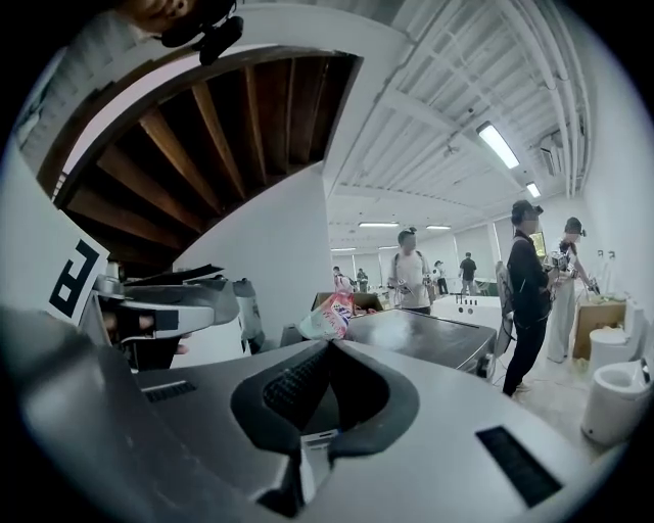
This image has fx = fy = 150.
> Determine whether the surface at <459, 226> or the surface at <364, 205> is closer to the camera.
The surface at <364, 205>, I think.
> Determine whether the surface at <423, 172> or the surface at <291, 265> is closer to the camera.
The surface at <291, 265>, I think.
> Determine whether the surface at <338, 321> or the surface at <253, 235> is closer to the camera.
The surface at <338, 321>, I think.
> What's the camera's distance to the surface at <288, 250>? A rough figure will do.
Estimated at 1.7 m.
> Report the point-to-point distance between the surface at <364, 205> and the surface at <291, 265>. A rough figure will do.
It's about 2.4 m.
